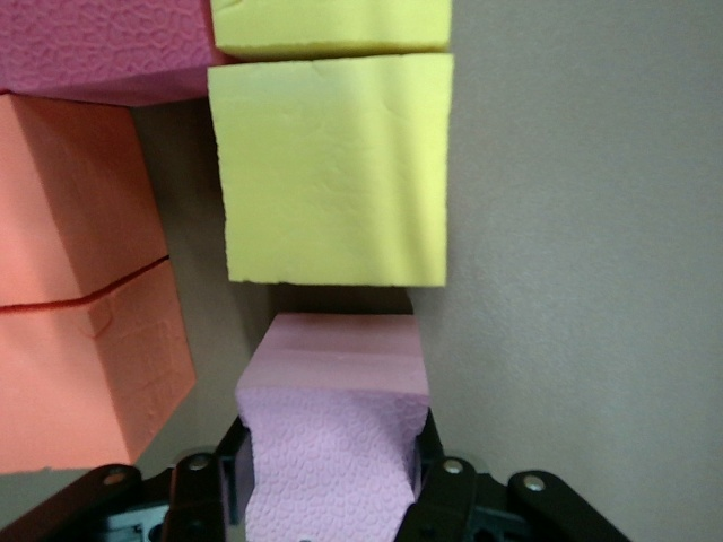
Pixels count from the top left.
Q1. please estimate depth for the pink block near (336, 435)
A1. 5.3in.

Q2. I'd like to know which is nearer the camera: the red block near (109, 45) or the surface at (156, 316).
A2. The red block near (109, 45).

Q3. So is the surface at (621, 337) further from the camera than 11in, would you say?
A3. No.

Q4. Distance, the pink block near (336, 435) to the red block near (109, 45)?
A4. 4.9in.

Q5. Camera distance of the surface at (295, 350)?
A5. 6.2in.

